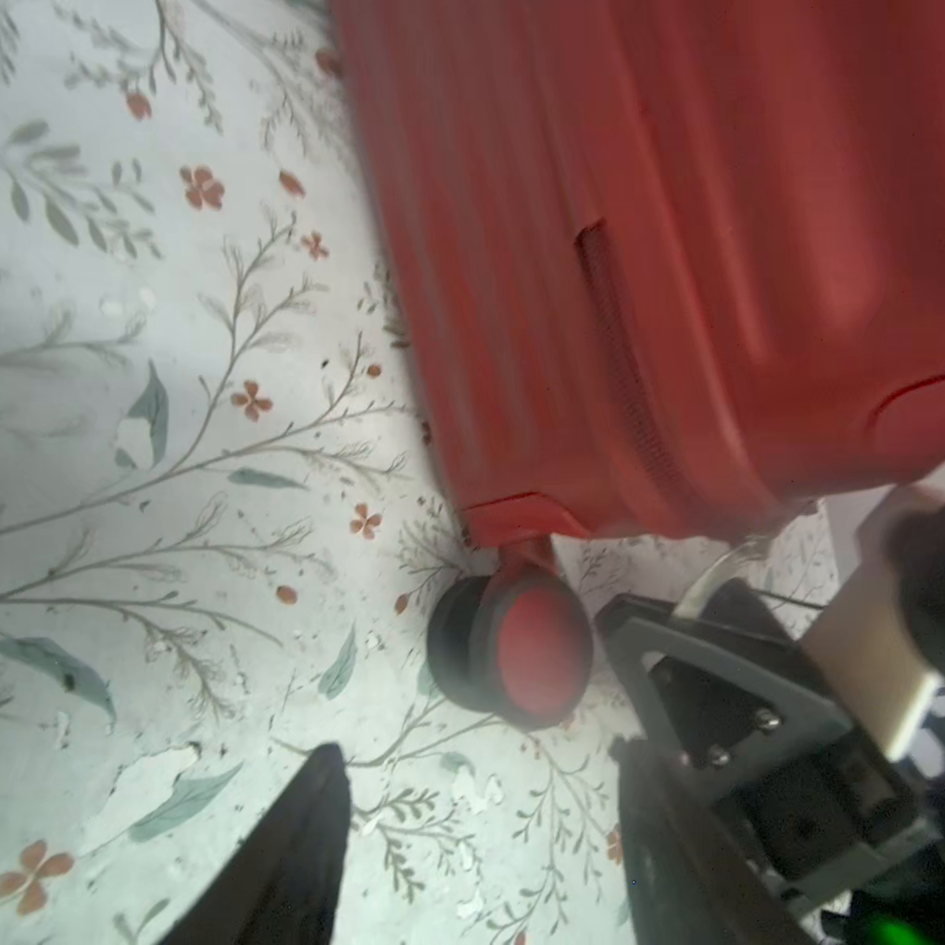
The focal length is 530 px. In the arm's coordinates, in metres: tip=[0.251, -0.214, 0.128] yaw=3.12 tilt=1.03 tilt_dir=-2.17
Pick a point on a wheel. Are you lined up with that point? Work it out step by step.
Wheel: pixel (510, 631)
Spot straight below the gripper: (260, 720)
Gap right in the picture ≈ 0.077 m
Gap up in the picture ≈ 0.028 m
Picture right, in the arm's axes = (cos(yaw), sin(yaw)) = (cos(3.12), sin(3.12)) = (-1.000, 0.022)
Picture up, in the arm's axes = (-sin(yaw), cos(yaw)) = (-0.022, -1.000)
Move = gap right × picture right + gap up × picture up = 0.077 × (-1.000, 0.022) + 0.028 × (-0.022, -1.000) = (-0.078, -0.026) m
Target = tip + move = (0.251, -0.214) + (-0.078, -0.026) = (0.173, -0.240) m
Length of the move = √((-0.078)² + (-0.026)²) = 0.082 m
Lined up (within 0.02 m)? 0.082 ≥ 0.02, so no
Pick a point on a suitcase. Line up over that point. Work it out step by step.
Suitcase: pixel (794, 250)
Spot straight below the gripper: (260, 720)
Gap right in the picture ≈ 0.048 m
Gap up in the picture ≈ 0.102 m
Picture right, in the arm's axes = (cos(yaw), sin(yaw)) = (cos(3.12), sin(3.12)) = (-1.000, 0.022)
Picture up, in the arm's axes = (-sin(yaw), cos(yaw)) = (-0.022, -1.000)
Move = gap right × picture right + gap up × picture up = 0.048 × (-1.000, 0.022) + 0.102 × (-0.022, -1.000) = (-0.050, -0.101) m
Target = tip + move = (0.251, -0.214) + (-0.050, -0.101) = (0.201, -0.315) m
Length of the move = √((-0.050)² + (-0.101)²) = 0.113 m
Already lined up (within 0.02 m)? 0.113 ≥ 0.02, so no
